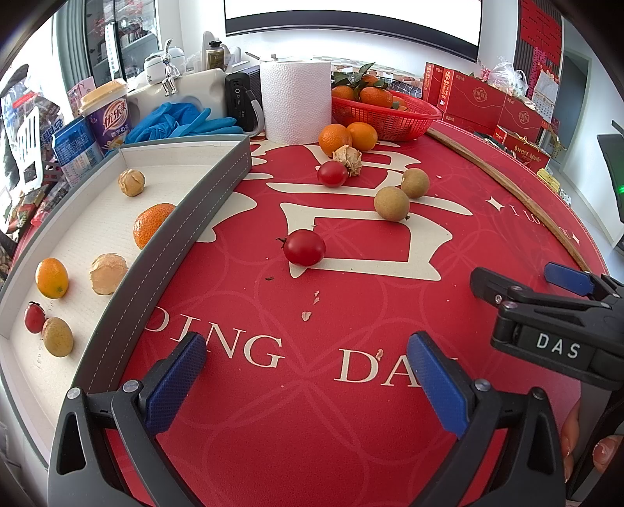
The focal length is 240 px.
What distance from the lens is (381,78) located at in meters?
1.092

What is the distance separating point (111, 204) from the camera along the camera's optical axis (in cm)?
18.9

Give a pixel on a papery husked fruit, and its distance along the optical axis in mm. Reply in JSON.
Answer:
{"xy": [347, 158], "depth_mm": 187}

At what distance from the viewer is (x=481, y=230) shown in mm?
166

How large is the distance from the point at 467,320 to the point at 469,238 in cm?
7.7

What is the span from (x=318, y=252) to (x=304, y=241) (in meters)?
0.010

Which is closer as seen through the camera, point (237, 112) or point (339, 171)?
point (339, 171)

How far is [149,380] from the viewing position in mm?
65

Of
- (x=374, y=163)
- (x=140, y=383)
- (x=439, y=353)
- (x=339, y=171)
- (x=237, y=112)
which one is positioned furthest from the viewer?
(x=237, y=112)

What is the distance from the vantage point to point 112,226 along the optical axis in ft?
0.547

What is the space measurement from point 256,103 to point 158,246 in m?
0.209

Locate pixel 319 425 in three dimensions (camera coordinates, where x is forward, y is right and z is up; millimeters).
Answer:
(89, 6, -70)

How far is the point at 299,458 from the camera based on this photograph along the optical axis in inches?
3.10

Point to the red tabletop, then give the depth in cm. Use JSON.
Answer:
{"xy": [351, 410], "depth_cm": 9.3}

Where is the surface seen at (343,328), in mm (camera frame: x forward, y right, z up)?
(118, 19, -32)

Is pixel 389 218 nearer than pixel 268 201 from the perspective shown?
Yes

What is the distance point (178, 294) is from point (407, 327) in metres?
0.132

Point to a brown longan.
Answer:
(57, 336)

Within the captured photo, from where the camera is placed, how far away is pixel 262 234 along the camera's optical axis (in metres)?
0.159

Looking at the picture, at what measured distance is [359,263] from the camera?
0.144m
